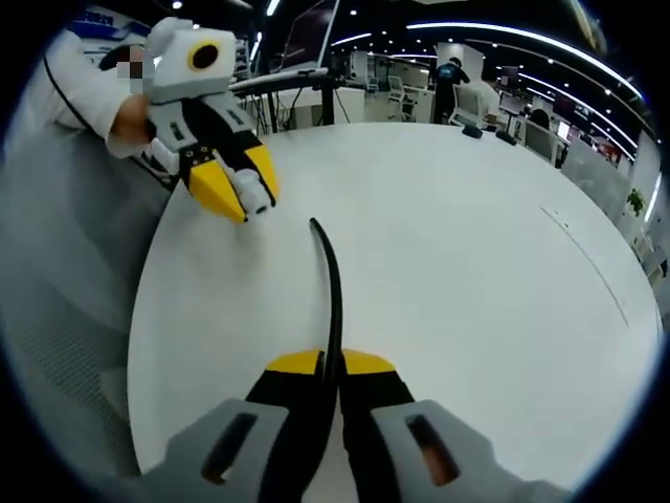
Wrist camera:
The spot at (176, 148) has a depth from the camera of 4 in.
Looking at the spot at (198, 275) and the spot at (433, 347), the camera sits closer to the spot at (433, 347).
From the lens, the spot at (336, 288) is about 5 in away.
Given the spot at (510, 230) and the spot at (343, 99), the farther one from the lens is the spot at (343, 99).
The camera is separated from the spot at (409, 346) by 5 in.
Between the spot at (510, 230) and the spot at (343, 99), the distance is 74 in.
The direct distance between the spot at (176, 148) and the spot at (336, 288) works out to 6 in.
